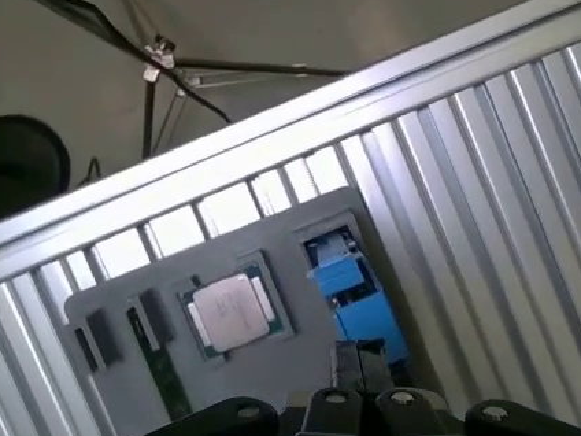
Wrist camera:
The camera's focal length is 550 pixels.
Give me the depth of the small square silver chip located at 233,310. Use millimetres. Format: JSON
=> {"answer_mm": 343}
Which one's further back, the spot at pixel 387,313 or the spot at pixel 521,111? Format: JSON
=> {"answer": "spot at pixel 521,111"}
The spot at pixel 557,231: less than 170 mm from camera? Format: JSON
=> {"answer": false}
